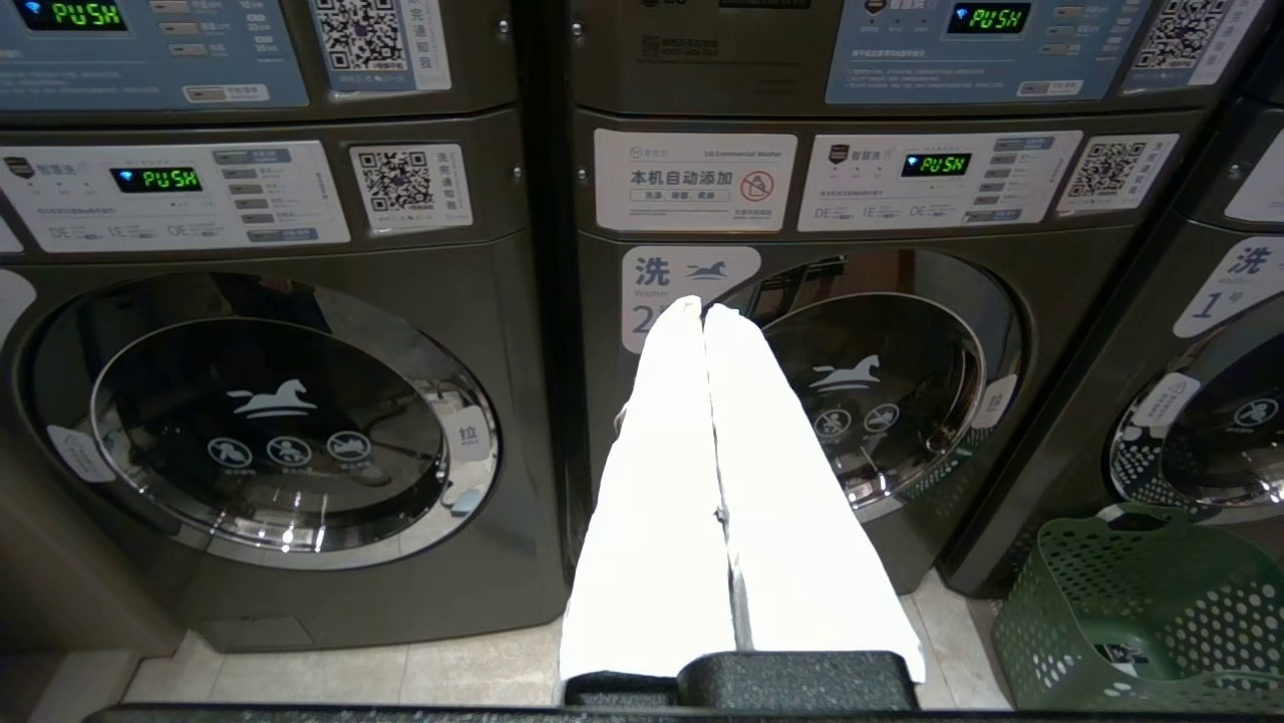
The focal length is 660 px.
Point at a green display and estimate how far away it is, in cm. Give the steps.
Position in the image: (135, 179)
Opposite edges: (115, 180), (199, 179)
Apparent size = sqrt((199 - 115)**2 + (180 - 179)**2) = 84 px
Real size ~ 7.3 cm
Depth = focal length * real size / apparent size = 660 * 7.3 / 84 = 57.4 cm
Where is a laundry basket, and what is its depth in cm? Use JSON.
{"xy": [1139, 629], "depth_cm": 131.1}
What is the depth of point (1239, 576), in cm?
113.2
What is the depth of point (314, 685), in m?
1.211
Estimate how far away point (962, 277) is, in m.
0.782
